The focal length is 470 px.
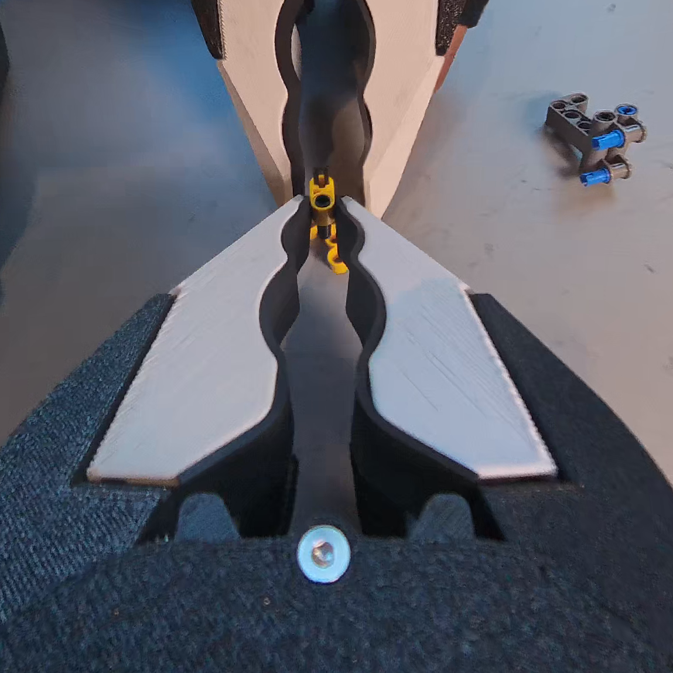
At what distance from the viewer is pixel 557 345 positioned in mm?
160

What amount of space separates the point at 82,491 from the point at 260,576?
0.091 ft

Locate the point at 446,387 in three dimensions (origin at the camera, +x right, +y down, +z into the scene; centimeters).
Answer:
(1.8, 0.7, 7.9)

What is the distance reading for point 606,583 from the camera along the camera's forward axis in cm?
5.9

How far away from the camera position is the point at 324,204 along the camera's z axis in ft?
0.472

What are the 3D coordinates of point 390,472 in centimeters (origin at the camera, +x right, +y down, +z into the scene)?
(0.8, 1.9, 7.8)

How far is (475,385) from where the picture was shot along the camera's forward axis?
3.12 inches

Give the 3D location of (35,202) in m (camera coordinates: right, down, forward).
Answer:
(-0.130, -0.060, 0.194)

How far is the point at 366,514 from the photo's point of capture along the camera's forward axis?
0.507 ft

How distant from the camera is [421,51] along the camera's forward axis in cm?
12.9

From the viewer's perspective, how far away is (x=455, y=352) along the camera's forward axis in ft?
0.277

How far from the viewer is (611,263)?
0.164 meters

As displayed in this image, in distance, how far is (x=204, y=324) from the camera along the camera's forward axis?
88 millimetres
